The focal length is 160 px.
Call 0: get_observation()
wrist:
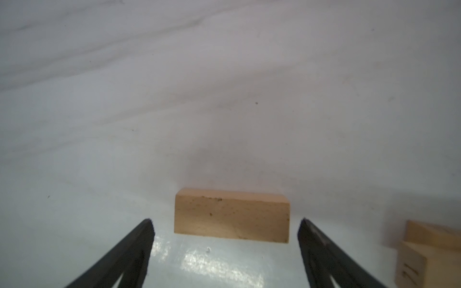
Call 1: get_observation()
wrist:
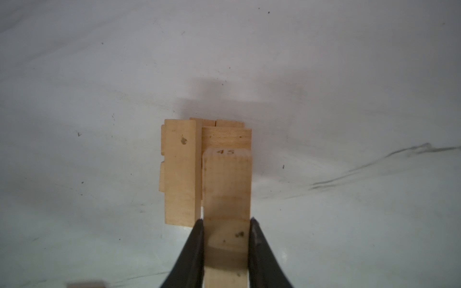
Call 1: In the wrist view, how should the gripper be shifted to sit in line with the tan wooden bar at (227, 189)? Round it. right by 0.00 m; up by 0.03 m
